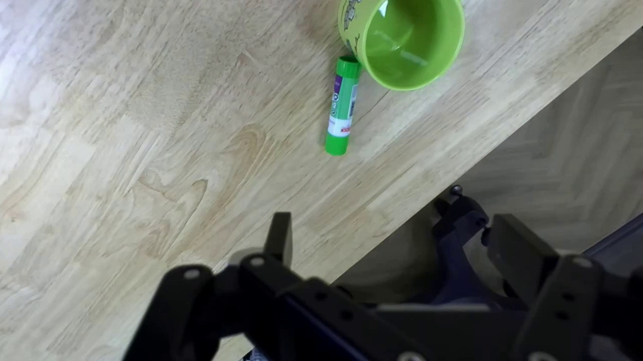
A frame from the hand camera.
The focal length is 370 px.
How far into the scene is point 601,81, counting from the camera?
1300 millimeters
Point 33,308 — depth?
504 millimeters
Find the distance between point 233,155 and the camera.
429 millimeters
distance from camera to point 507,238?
145 millimeters
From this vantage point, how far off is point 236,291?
112 millimeters
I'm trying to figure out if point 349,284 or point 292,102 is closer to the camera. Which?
Point 292,102
